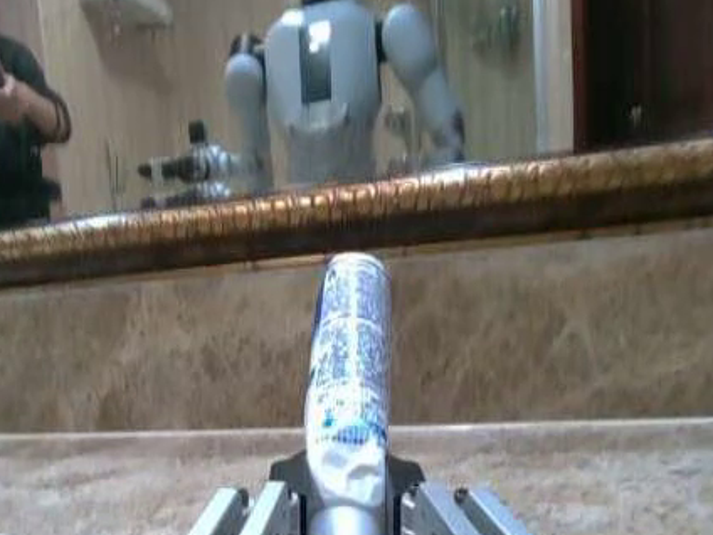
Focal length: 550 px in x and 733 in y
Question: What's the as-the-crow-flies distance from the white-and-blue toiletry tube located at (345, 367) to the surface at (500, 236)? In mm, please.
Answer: Looks like 311 millimetres.

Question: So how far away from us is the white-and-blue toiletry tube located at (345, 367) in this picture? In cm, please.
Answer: The camera is 22.0 centimetres from the white-and-blue toiletry tube located at (345, 367).

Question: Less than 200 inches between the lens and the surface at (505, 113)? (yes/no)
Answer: yes

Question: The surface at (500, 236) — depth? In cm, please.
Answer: Estimated at 49.7 centimetres.

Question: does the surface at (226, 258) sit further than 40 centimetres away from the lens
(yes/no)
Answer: yes

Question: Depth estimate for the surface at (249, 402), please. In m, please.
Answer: It's 0.549 metres away.

